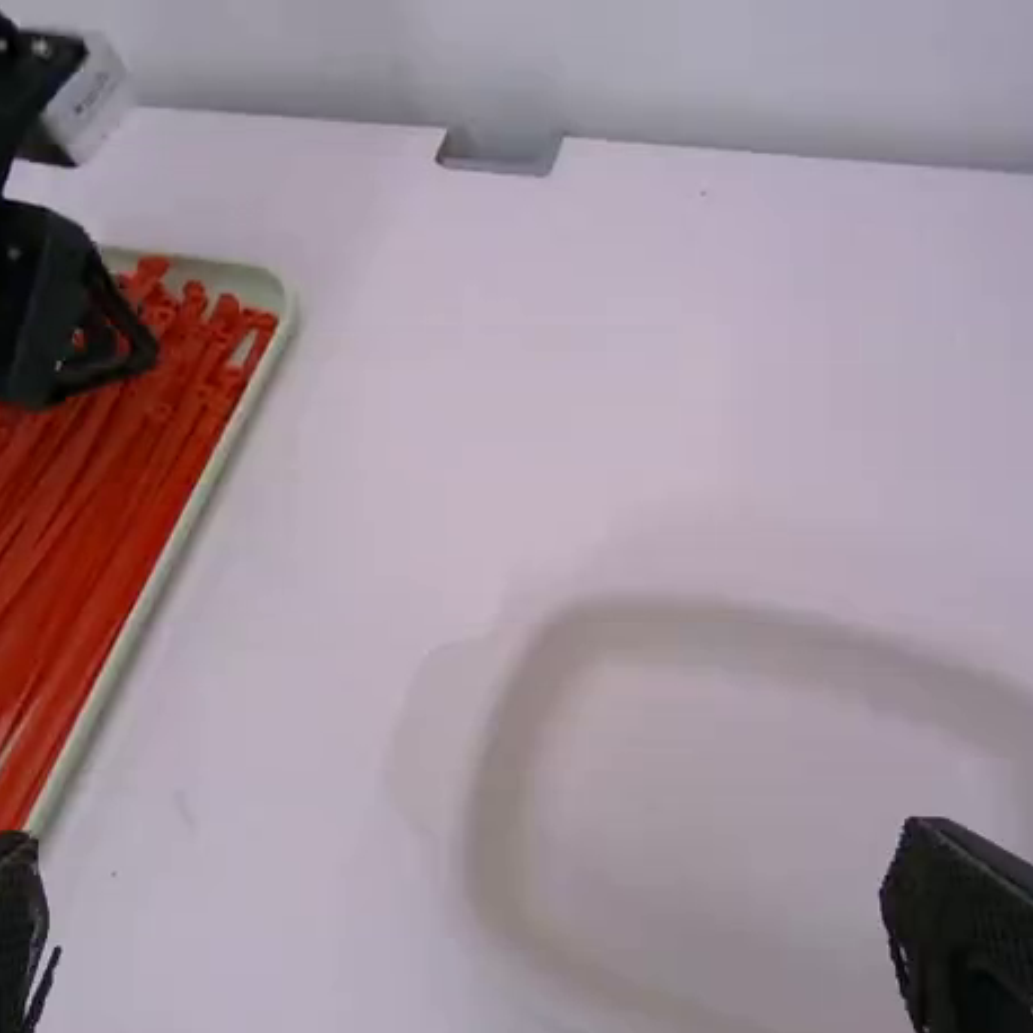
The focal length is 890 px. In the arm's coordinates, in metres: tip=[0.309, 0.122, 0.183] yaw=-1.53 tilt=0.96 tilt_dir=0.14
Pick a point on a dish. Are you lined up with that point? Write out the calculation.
Dish: pixel (756, 815)
Spot straight below the gripper: (567, 978)
Offset right in the picture ≈ 0.066 m
Offset up in the picture ≈ 0.050 m
Picture right, in the arm's axes = (cos(yaw), sin(yaw)) = (cos(-1.53), sin(-1.53)) = (0.041, -0.999)
Picture up, in the arm's axes = (-sin(yaw), cos(yaw)) = (0.999, 0.041)
Move = offset right * picture right + offset up * picture up = 0.066 * (0.041, -0.999) + 0.050 * (0.999, 0.041) = (0.053, -0.064) m
New position = tip + move = (0.309, 0.122) + (0.053, -0.064) = (0.362, 0.058) m
Length of the move = sqrt(0.053^2 + (-0.064)^2) = 0.083 m
Lined up (within 0.02 m)? 0.083 >= 0.02, so no
